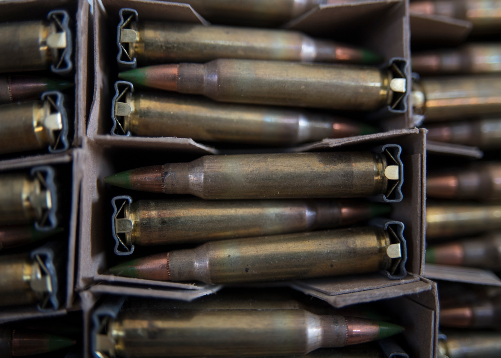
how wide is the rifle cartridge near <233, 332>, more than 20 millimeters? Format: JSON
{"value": false}

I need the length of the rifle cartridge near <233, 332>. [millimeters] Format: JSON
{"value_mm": 55}

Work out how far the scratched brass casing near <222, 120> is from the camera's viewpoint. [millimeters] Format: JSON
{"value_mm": 75}

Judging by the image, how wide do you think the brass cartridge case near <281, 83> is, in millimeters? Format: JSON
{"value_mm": 9}

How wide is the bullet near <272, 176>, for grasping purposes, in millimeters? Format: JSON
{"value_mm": 8}

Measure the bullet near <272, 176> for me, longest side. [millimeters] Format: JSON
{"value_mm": 59}

